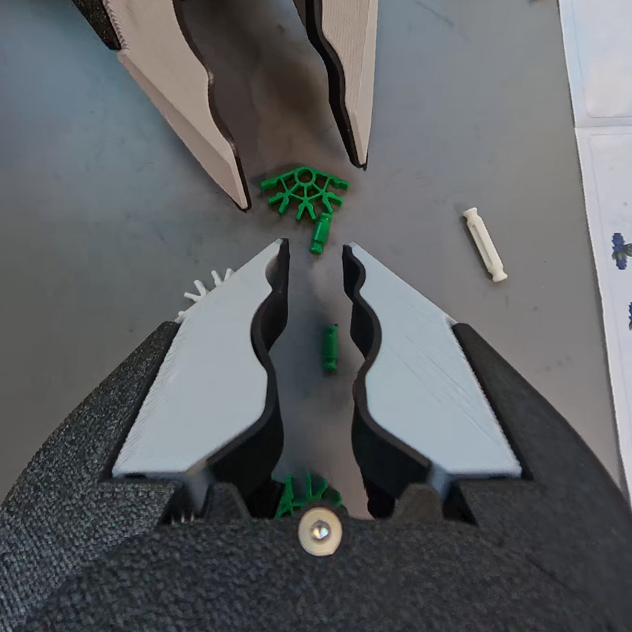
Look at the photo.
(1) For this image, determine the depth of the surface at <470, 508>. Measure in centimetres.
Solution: around 6.1 cm
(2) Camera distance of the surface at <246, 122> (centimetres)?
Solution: around 16.6 cm
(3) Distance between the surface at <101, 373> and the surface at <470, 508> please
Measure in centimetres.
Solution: around 14.9 cm
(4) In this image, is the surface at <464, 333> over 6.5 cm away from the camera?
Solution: yes
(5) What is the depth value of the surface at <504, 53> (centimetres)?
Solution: around 17.0 cm
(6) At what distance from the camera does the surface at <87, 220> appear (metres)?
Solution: around 0.162 m
